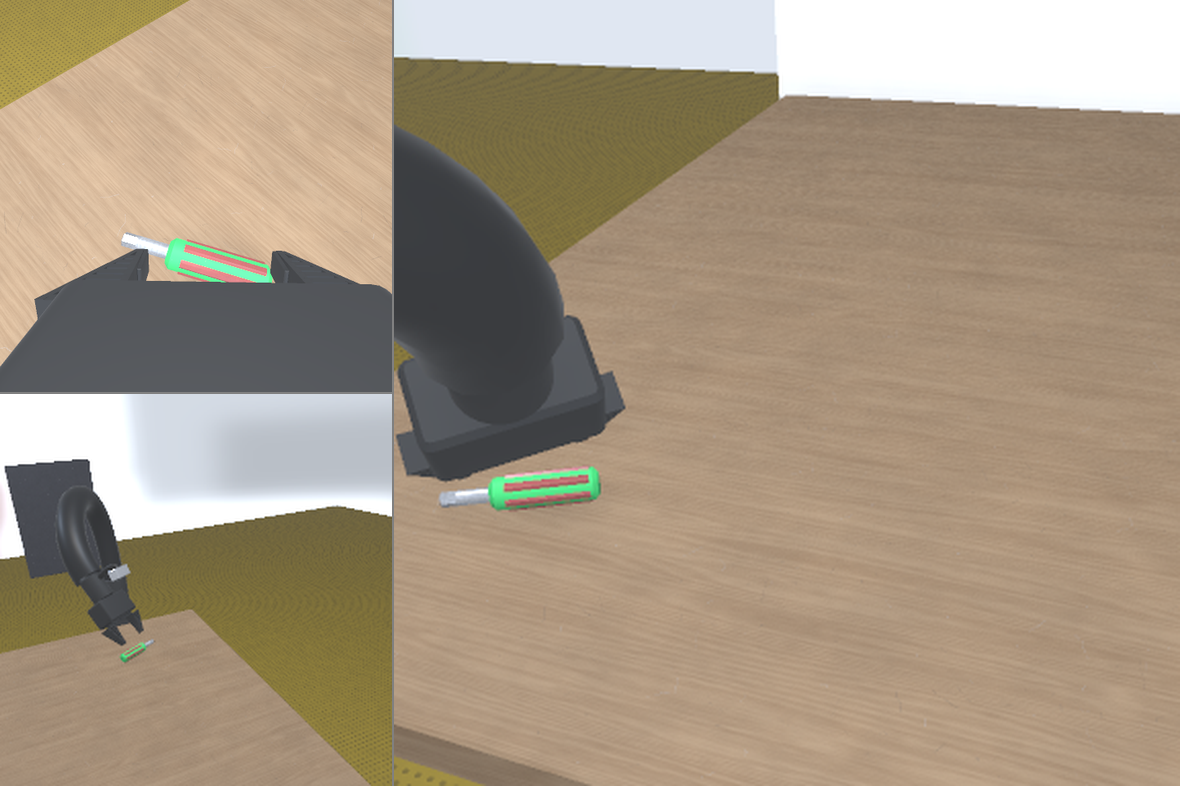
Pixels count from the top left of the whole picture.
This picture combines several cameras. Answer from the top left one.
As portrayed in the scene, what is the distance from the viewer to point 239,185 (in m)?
0.210

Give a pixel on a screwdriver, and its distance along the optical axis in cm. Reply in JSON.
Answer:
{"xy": [202, 261], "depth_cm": 16.2}

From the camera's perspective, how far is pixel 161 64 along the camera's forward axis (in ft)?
0.834

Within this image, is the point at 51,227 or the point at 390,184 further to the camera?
the point at 390,184

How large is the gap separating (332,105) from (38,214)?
0.273 meters

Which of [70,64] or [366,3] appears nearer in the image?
[366,3]

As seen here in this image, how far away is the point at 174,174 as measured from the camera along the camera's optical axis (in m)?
0.209

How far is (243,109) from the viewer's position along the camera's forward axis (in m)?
0.241

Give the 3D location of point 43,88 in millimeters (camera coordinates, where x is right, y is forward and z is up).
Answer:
(-138, 231, 98)

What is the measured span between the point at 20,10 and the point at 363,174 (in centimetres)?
198.2

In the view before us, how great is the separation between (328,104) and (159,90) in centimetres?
16.2

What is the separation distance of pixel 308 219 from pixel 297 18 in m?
0.243

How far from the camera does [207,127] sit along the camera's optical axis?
0.230 m

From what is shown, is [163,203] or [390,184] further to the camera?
[390,184]

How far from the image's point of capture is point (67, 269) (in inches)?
6.82

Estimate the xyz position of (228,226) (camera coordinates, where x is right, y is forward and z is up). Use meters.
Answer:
(0.024, 0.196, -0.023)

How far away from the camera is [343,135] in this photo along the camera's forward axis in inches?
9.44

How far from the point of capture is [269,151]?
0.226 m
